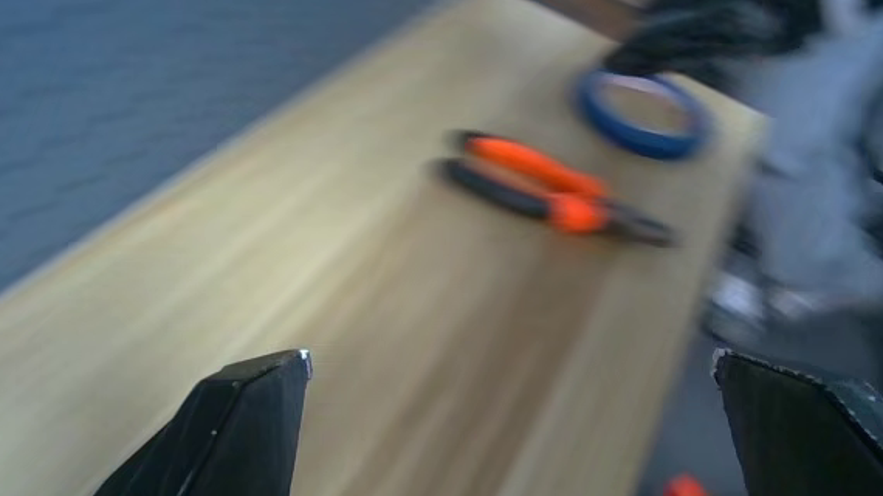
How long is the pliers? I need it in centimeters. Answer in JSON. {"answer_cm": 14.9}
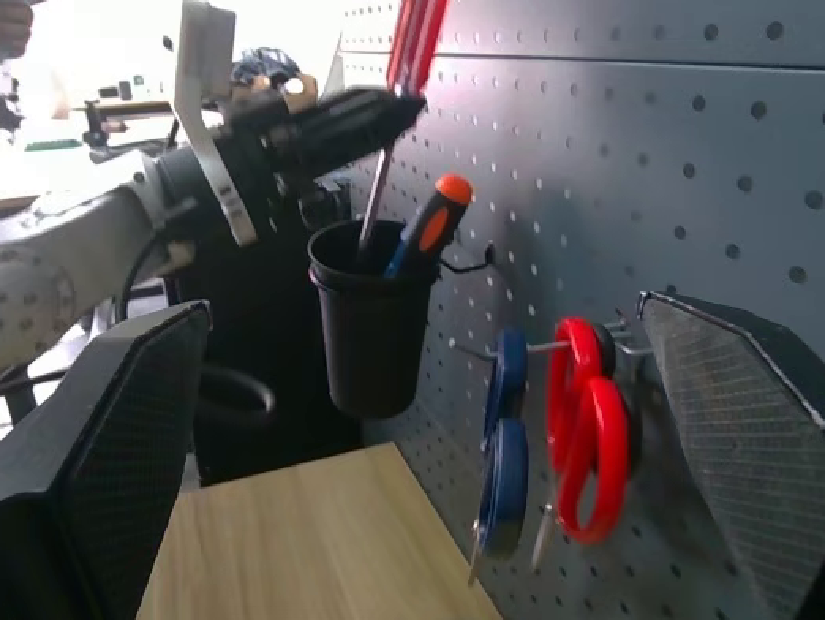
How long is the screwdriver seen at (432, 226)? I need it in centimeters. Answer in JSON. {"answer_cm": 6.6}
